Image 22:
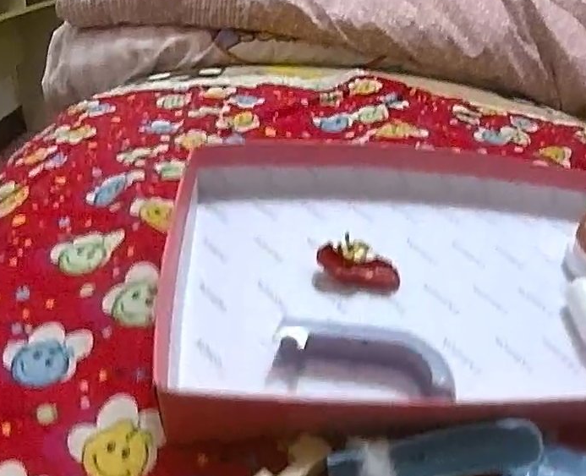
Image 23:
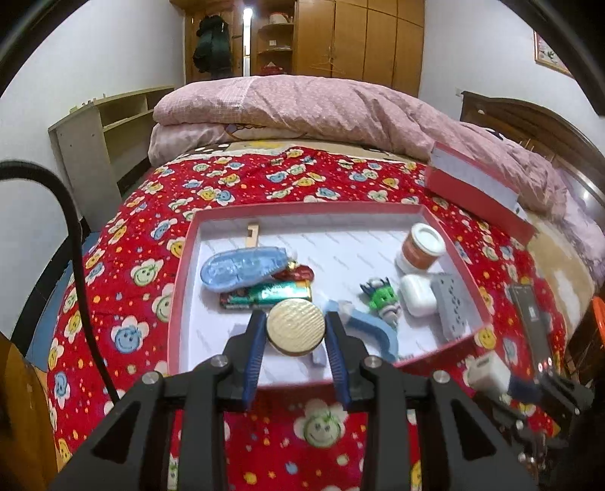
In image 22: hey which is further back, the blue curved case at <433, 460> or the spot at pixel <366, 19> The spot at pixel <366, 19>
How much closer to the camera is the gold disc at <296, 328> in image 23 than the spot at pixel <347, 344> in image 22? 8.6 cm
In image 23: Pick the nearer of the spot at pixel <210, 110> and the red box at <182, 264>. The red box at <182, 264>
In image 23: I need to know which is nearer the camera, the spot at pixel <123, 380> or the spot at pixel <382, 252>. The spot at pixel <123, 380>
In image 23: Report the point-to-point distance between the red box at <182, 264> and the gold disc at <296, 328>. 12.3 cm
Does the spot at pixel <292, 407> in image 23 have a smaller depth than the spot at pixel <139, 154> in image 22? Yes
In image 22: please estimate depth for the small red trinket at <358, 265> 24.4 cm
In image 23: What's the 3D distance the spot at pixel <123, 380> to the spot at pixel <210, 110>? 68.4 cm
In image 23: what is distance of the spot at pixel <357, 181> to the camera 38.9 cm
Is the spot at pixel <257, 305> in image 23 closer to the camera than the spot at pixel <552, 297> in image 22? Yes
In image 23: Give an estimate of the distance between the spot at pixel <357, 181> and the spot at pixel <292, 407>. 36.7 cm
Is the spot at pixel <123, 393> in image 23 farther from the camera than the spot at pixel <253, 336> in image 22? No
